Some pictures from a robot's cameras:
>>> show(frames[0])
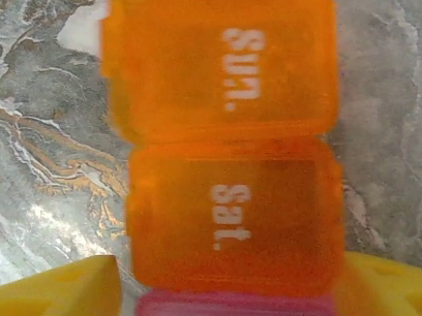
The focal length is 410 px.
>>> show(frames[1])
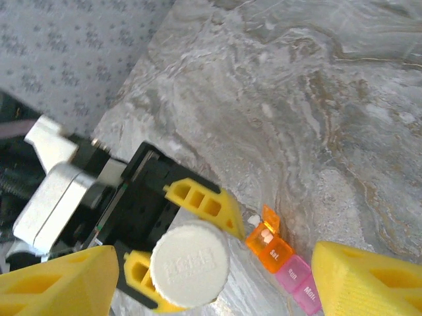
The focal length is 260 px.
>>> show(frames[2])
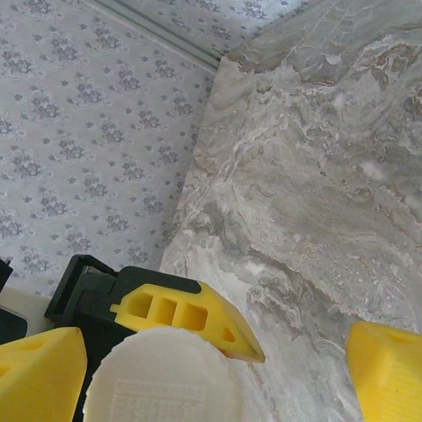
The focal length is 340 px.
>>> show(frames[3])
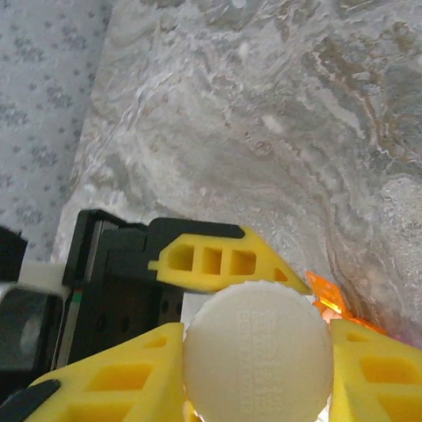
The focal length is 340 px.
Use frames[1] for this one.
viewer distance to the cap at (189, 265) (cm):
13
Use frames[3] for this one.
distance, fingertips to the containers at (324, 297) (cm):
18
